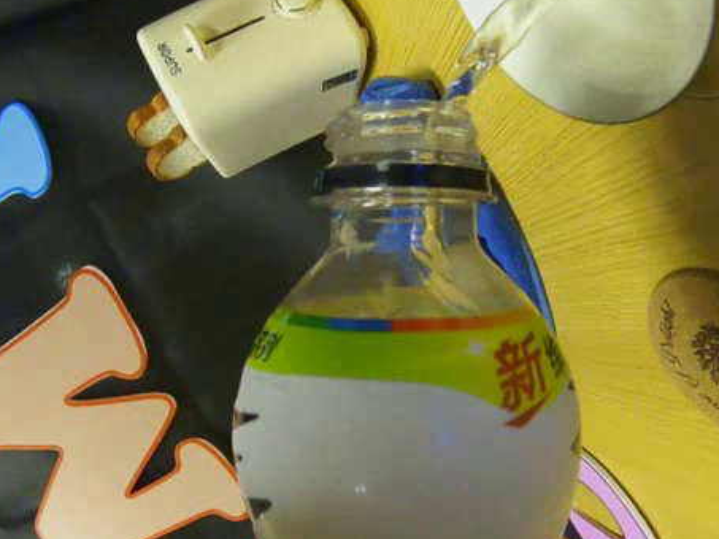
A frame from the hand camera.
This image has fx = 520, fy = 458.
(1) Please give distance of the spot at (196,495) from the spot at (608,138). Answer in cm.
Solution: Just about 61.2 cm.
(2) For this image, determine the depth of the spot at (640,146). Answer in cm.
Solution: Around 22.4 cm.
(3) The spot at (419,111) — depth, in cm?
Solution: It's roughly 9.8 cm from the lens.
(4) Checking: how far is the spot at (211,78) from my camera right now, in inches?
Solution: It's roughly 14.7 in from the lens.
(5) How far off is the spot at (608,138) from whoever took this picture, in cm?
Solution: It's about 24.4 cm away.
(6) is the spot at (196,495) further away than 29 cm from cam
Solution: yes
